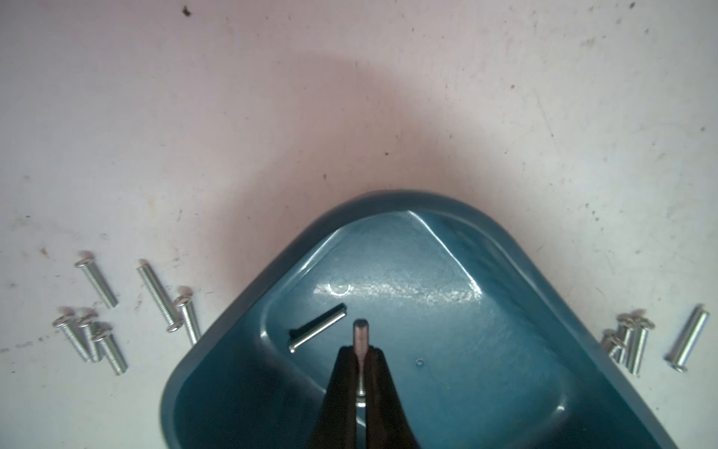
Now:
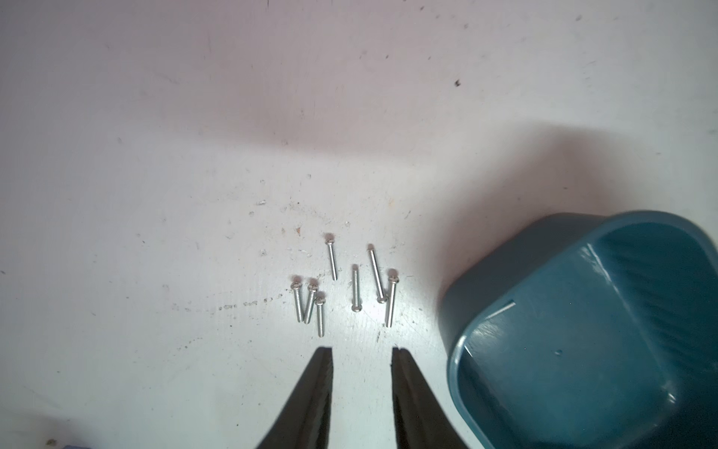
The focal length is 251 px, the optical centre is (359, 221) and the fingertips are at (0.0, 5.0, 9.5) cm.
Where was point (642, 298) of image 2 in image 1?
[506, 293]
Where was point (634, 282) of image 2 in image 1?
[490, 273]
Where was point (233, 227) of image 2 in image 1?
out of view
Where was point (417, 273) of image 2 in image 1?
[217, 288]
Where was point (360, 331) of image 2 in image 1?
[171, 362]
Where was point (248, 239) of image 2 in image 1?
out of view
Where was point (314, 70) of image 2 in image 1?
out of view
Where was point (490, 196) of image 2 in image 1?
[284, 179]
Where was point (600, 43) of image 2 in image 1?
out of view
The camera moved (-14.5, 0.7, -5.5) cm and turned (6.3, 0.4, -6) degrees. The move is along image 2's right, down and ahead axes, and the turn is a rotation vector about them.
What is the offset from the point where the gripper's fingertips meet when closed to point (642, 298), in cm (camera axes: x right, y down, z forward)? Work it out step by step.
Same point in image 1: (506, 293)
Lens distortion: small
With the camera's turn undone = (506, 293) rotated by (-6.3, -0.4, 6) degrees = (500, 339)
Shift in x = 500 - 642 = -142 px
Pixels from centre = 500 - 359 = 141 px
Depth = (focal length * move right - pixels from centre * move ahead) / shift = (251 * (-14.5) - 141 * (-5.5)) / (-142) = (-3639.5 - (-775.5)) / (-142) = -2864 / (-142) = 20.2 cm
Right of the camera: about 22.8 cm
Down from the camera: about 5.9 cm
From the fingertips = (right, down, depth) - fingertips = (22.8, 5.9, 20.2) - (0.0, 5.0, 9.5) = (22.8, 0.9, 10.7) cm
If I closed now, would that point be between the fingertips? no
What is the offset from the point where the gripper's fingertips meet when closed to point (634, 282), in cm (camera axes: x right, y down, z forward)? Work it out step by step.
Same point in image 1: (490, 273)
Lens distortion: small
With the camera's turn undone = (490, 273) rotated by (-6.3, -0.4, 6) degrees = (484, 316)
Shift in x = 484 - 634 = -150 px
Pixels from centre = 484 - 359 = 125 px
Depth = (focal length * move right - pixels from centre * move ahead) / shift = (251 * (-14.5) - 125 * (-5.5)) / (-150) = (-3639.5 - (-687.5)) / (-150) = -2952 / (-150) = 19.7 cm
Right of the camera: about 21.7 cm
Down from the camera: about 4.5 cm
From the fingertips = (right, down, depth) - fingertips = (21.7, 4.5, 19.7) - (0.0, 5.0, 9.5) = (21.7, -0.5, 10.2) cm
If I closed now, would that point be between the fingertips? no
